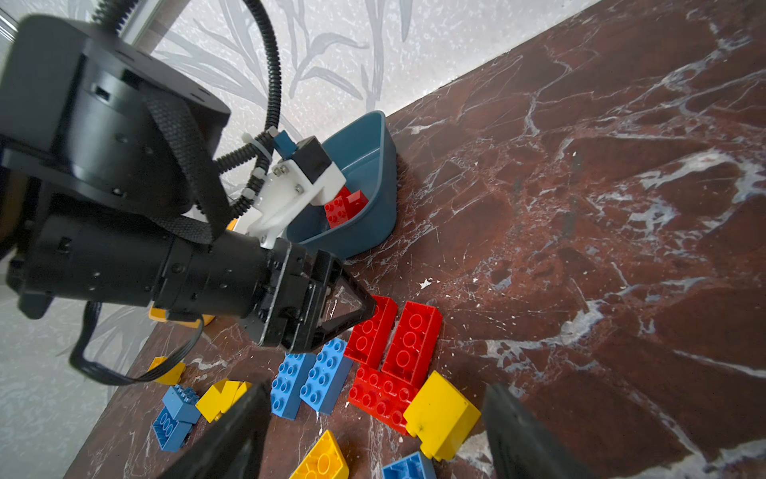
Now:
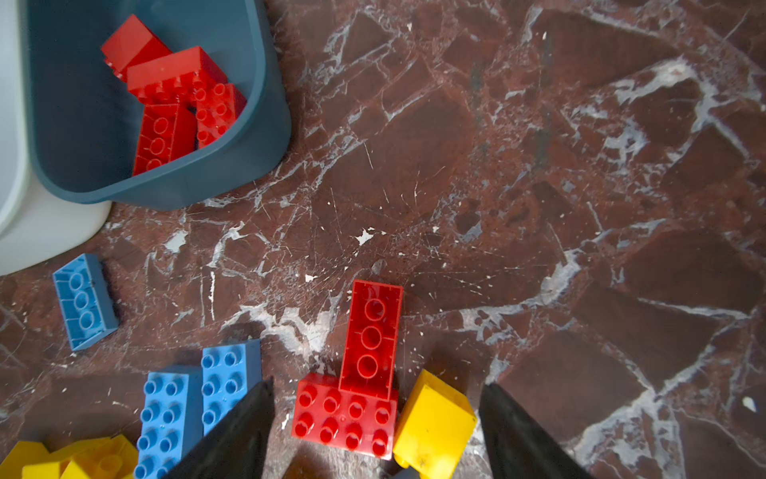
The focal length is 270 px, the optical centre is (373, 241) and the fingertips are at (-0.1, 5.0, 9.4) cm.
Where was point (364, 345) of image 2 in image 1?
[404, 344]
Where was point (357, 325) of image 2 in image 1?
[402, 330]
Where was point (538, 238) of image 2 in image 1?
[561, 289]
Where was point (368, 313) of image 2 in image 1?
[411, 323]
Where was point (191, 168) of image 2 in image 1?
[332, 236]
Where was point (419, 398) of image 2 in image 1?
[429, 379]
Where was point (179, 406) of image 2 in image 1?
[297, 366]
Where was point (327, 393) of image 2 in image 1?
[373, 371]
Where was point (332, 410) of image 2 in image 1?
[373, 383]
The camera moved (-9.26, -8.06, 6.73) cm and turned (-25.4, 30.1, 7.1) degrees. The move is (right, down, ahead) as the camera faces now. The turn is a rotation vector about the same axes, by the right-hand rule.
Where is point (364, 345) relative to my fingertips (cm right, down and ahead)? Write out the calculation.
Same point in image 1: (404, 344)
Lens distortion: small
Without the rotation = (404, 344) rotated by (25.4, -30.1, -7.1) degrees = (261, 225)
Shift in y = 225 - 345 = -120 px
Pixels from centre = 225 - 241 = -16 px
Depth = (focal length * move down - pixels from centre * move ahead) / shift = (270 * (-8.06) - (-16) * 6.73) / (-120) = (-2176.2 - (-107.68)) / (-120) = -2068.52 / (-120) = 17.2 cm
Right of the camera ~ -0.5 cm
Down from the camera ~ 6.2 cm
From the fingertips = (right, down, depth) - fingertips = (-0.5, 6.2, 17.2) - (-0.1, 5.0, 9.4) = (-0.4, 1.2, 7.8) cm
Between the fingers? no
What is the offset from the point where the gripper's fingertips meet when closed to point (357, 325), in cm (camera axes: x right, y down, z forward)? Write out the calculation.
Same point in image 1: (402, 330)
Lens distortion: small
Without the rotation = (402, 330) rotated by (25.4, -30.1, -7.1) degrees = (257, 212)
Shift in y = 212 - 325 = -113 px
Pixels from centre = 212 - 241 = -29 px
Depth = (focal length * move down - pixels from centre * move ahead) / shift = (270 * (-8.06) - (-29) * 6.73) / (-113) = (-2176.2 - (-195.17)) / (-113) = -1981.03 / (-113) = 17.5 cm
Right of the camera ~ -1.0 cm
Down from the camera ~ 5.1 cm
From the fingertips = (right, down, depth) - fingertips = (-1.0, 5.1, 17.5) - (-0.1, 5.0, 9.4) = (-0.9, 0.1, 8.1) cm
Between the fingers? no
